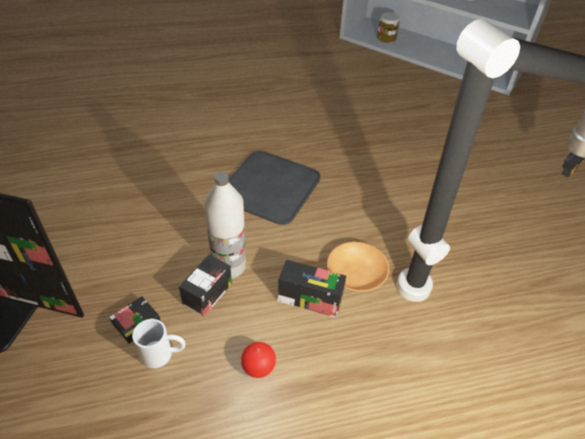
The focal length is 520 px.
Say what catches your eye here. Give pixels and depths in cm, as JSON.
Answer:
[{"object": "bottle", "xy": [226, 224], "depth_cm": 117.8}, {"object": "box", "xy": [132, 317], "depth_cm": 120.9}, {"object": "tray", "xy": [274, 186], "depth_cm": 155.8}, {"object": "bowl", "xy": [359, 265], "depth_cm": 136.3}]

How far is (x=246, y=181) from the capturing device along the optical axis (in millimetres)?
1568

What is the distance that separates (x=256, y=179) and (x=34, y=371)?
769 mm

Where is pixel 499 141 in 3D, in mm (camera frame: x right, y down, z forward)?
(707, -266, 1751)

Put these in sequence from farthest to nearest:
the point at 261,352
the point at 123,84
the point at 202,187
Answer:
the point at 123,84 → the point at 202,187 → the point at 261,352

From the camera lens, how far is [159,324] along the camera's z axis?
3.732ft

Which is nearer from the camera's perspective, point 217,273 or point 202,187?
point 217,273

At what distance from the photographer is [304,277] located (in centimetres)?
122.1

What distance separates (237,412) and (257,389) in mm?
62

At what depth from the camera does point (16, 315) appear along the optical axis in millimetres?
1224

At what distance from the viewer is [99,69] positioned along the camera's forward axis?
6.435 feet

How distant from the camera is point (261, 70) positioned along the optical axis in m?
1.999

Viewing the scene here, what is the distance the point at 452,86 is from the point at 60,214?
144.3 cm

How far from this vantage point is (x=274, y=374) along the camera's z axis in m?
1.155

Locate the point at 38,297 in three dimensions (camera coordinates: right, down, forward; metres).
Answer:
(-0.531, 0.163, 1.100)

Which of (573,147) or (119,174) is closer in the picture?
(573,147)

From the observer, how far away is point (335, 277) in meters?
1.226

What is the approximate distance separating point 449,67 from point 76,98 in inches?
55.22
